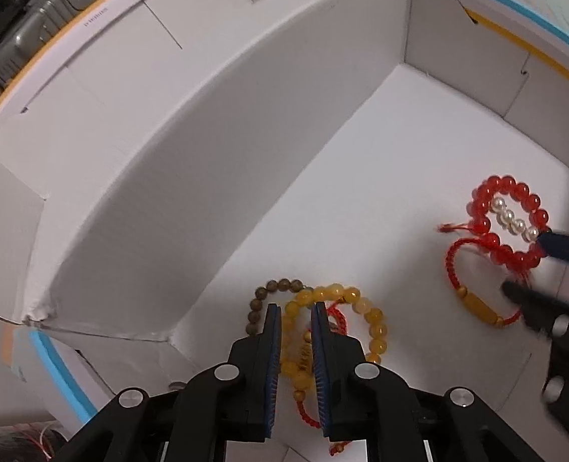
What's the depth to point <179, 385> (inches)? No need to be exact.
I'd say 6 in.
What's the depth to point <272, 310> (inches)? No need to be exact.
I'd say 5 in.
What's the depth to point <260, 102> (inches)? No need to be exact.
I'd say 6 in.
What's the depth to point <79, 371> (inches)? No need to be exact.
I'd say 4 in.
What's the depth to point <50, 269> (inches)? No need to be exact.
I'd say 4 in.
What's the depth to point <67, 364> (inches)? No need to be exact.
I'd say 4 in.
